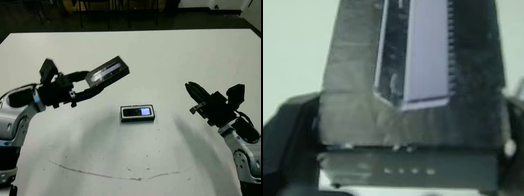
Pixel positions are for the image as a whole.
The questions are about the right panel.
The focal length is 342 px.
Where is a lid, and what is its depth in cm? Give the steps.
Location: (415, 27)
Opposite edges: (334, 31), (497, 31)
Apparent size = 497 - 334 = 163 px
Real size ≈ 5.4 cm
Distance from the camera = focal length × real size / apparent size = 342 × 5.4 / 163 = 11.3 cm
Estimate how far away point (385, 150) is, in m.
0.092
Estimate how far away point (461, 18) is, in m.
0.114
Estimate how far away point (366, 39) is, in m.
0.112
